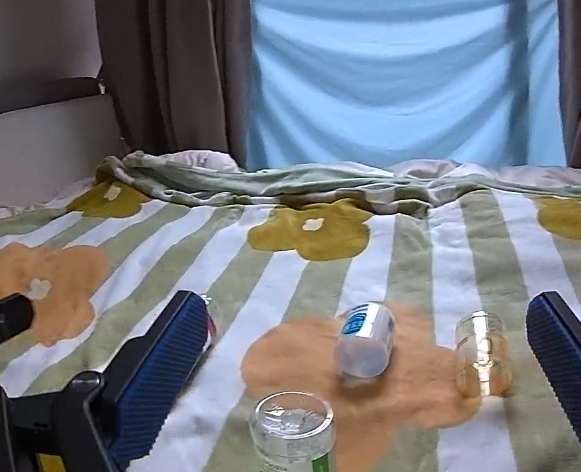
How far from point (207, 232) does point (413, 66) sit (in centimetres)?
85.0

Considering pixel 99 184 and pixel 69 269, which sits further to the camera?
pixel 99 184

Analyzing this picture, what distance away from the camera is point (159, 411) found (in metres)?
0.092

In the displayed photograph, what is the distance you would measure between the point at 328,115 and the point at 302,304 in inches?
34.46

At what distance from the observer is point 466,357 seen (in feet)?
1.251

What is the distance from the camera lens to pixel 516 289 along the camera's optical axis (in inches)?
20.39

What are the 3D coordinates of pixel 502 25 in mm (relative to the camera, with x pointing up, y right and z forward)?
(674, 668, 1030)

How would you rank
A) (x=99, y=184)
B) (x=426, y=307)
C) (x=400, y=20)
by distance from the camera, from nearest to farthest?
(x=426, y=307)
(x=99, y=184)
(x=400, y=20)

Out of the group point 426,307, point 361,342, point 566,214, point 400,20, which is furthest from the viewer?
point 400,20

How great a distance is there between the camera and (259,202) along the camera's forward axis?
93.2 centimetres

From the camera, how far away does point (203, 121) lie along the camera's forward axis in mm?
1239

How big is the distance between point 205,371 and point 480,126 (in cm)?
114.9

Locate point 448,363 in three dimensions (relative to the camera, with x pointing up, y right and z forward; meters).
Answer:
(-0.151, 0.173, 0.419)

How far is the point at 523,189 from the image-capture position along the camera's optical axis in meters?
0.786

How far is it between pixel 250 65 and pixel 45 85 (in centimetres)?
69.2

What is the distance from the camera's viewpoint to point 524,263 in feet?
1.808

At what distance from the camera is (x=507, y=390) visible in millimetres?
360

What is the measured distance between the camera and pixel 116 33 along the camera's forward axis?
116.7 centimetres

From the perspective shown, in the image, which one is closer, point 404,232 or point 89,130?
point 404,232

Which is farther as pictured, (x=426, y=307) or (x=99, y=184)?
(x=99, y=184)

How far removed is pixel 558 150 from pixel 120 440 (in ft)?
4.766

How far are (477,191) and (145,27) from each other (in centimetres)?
115.7

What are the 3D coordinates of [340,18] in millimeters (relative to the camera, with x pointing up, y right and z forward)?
(697, 144, 1155)
